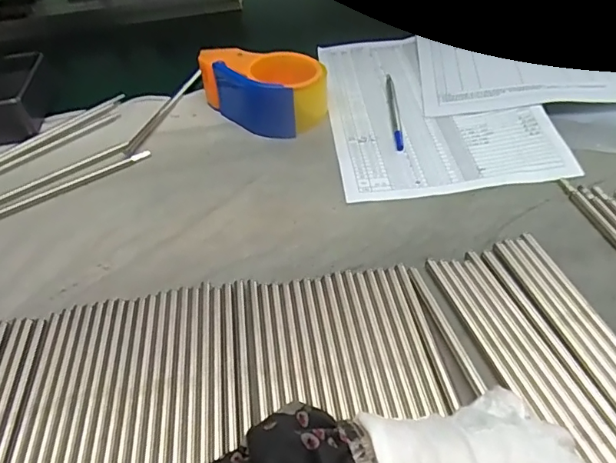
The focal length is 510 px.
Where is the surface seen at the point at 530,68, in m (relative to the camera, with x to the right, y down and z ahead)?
(0.243, -0.178, 0.554)

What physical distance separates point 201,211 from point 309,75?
18.9cm

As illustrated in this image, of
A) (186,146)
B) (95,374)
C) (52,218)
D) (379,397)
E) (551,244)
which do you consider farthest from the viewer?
(186,146)

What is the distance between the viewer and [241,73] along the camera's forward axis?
1.744 feet

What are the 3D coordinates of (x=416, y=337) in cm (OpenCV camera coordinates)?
(7.2, 7.0, 33.5)

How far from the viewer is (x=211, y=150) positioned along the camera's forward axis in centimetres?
53.1

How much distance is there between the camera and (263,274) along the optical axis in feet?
1.280

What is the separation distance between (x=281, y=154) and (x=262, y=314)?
0.200 metres

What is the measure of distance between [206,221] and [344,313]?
0.159 metres

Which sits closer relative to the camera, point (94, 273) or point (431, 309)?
point (431, 309)

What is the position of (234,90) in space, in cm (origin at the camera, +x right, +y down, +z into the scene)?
(-7.8, -14.9, 53.5)

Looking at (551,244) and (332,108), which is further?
(332,108)

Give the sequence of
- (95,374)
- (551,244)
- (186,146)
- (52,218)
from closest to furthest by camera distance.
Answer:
(95,374) < (551,244) < (52,218) < (186,146)

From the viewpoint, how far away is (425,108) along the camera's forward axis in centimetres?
54.2

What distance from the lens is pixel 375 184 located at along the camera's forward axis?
46.1 centimetres

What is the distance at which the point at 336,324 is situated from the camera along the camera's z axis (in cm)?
34.8

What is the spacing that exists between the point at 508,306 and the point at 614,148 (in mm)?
225

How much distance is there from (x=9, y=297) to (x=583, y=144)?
51.6 cm

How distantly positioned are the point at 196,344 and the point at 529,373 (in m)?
0.215

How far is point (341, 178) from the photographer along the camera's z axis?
0.470 meters

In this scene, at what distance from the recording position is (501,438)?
230mm

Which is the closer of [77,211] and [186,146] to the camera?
[77,211]

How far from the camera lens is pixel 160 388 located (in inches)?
12.78
